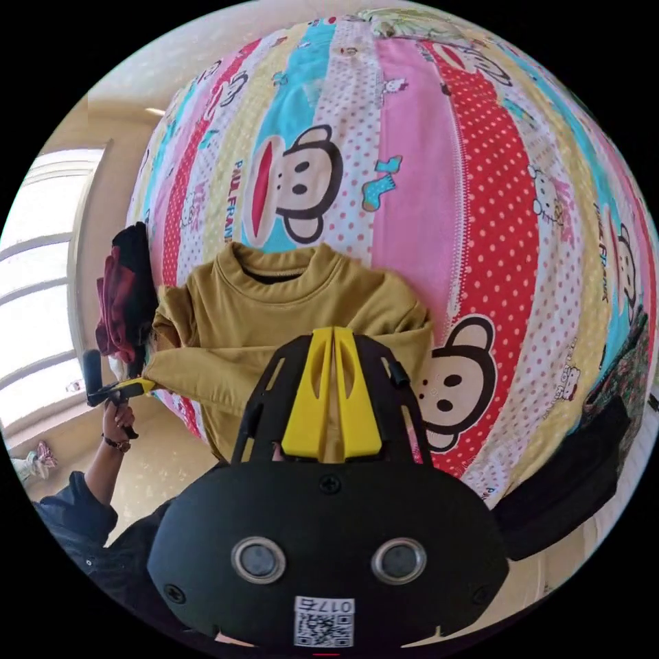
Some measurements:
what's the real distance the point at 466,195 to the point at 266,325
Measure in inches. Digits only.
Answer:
11.6
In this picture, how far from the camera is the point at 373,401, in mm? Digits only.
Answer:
74
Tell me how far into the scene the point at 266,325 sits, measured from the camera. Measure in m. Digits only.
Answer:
0.256
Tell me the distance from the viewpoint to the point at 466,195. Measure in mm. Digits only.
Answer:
140
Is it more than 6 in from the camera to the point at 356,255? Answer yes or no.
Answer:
Yes
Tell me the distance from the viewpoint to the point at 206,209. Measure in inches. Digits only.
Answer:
10.2
